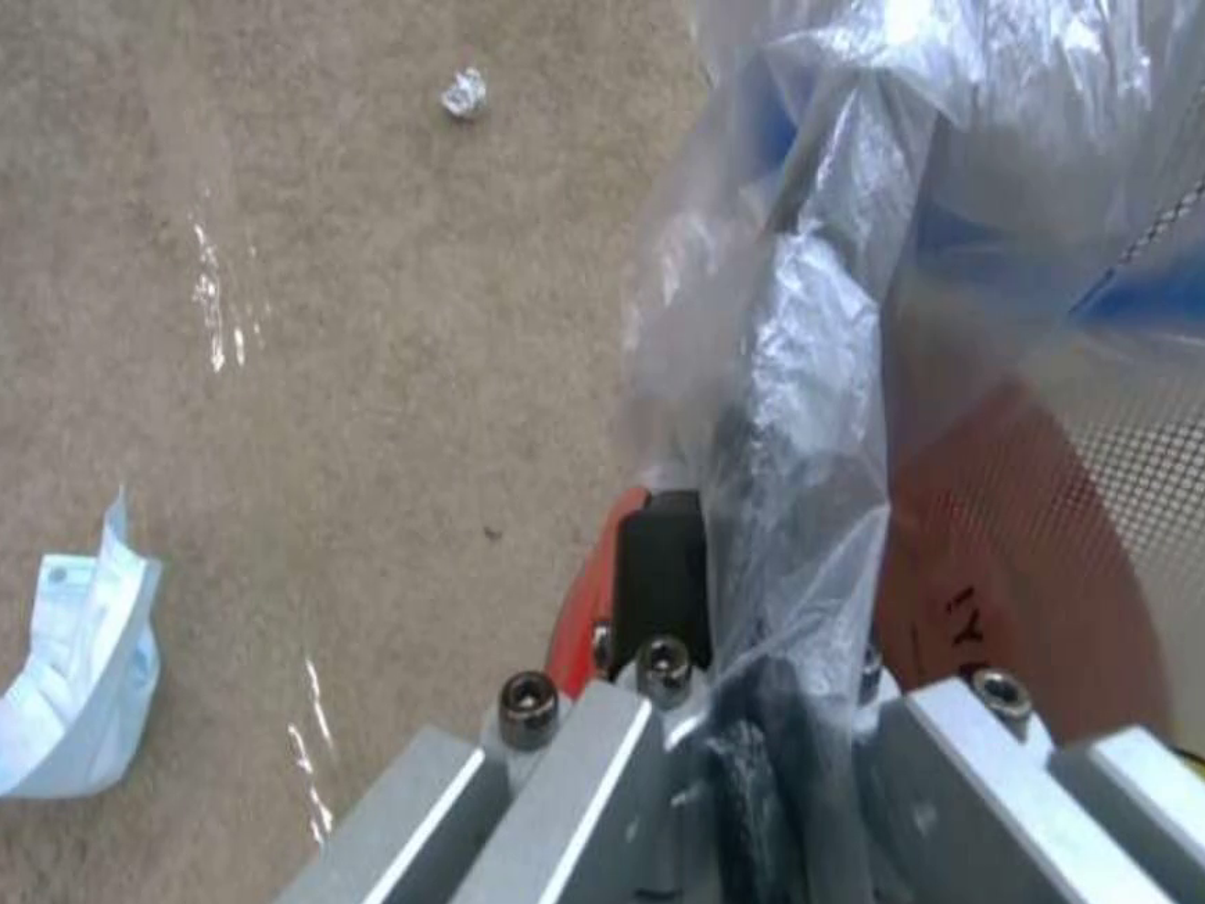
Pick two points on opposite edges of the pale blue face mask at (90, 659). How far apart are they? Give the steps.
Real span: about 6.9 cm
Edges: (30, 636), (155, 685)
Span in the image = sqrt((155 - 30)^2 + (685 - 636)^2) = 134 px
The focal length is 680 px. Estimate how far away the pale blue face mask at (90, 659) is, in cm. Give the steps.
Depth = focal length * real span / span in the image = 680 * 6.9 / 134 = 35.0 cm
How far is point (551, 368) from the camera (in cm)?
48.2
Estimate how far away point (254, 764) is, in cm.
37.5
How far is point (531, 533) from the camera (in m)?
0.450
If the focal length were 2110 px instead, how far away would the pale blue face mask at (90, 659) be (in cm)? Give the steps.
Depth = focal length * real span / span in the image = 2110 * 6.9 / 134 = 108.6 cm
